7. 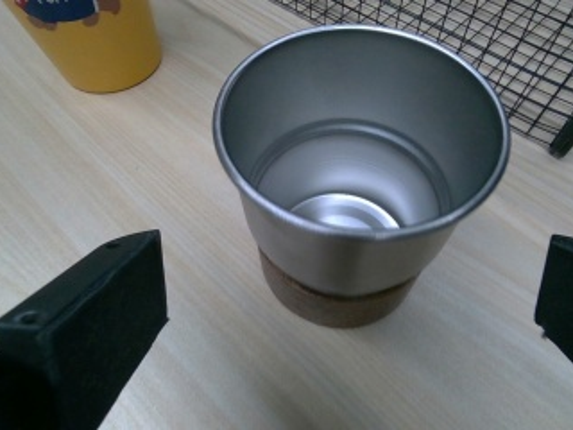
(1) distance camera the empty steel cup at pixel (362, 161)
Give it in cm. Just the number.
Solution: 16.4
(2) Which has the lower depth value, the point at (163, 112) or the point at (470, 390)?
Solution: point at (470, 390)
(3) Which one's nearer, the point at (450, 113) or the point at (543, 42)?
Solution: point at (450, 113)
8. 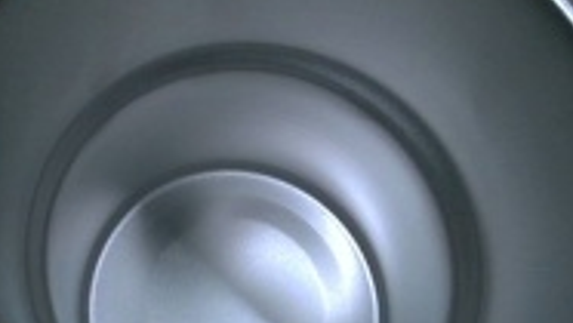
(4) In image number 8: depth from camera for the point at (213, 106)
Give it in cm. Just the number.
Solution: 12.2
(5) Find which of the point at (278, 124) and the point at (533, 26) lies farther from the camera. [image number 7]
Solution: point at (533, 26)
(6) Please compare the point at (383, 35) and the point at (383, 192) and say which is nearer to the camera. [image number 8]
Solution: point at (383, 35)
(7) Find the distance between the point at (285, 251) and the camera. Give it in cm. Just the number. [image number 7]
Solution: 10.9
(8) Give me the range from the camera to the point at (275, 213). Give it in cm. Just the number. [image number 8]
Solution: 13.6
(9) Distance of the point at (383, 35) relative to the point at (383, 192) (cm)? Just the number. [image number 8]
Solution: 3.2
